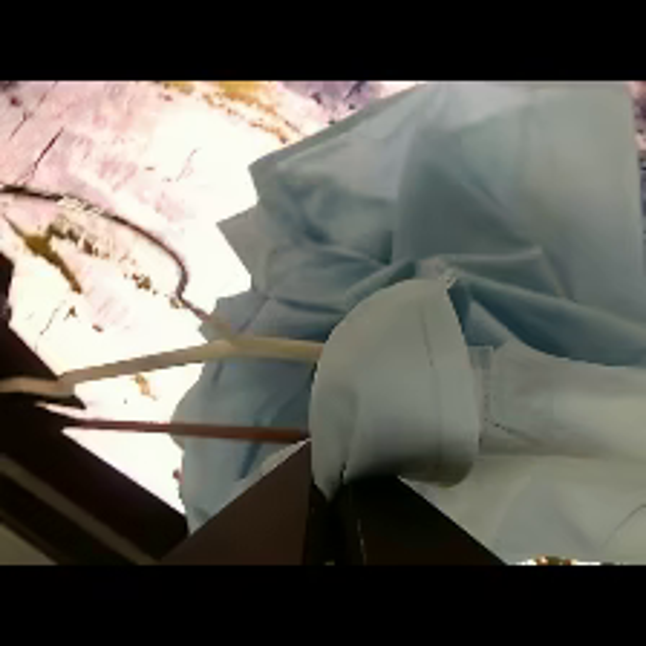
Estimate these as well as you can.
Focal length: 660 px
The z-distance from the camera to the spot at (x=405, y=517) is 5 inches.
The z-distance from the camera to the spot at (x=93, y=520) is 19 inches.
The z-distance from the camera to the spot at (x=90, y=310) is 20 inches.
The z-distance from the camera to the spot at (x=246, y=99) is 21 inches.
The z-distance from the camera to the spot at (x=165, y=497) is 19 inches.
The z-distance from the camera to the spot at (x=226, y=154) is 20 inches.
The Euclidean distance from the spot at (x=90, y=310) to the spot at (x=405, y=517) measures 17 inches.
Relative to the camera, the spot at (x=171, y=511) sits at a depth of 19 inches.
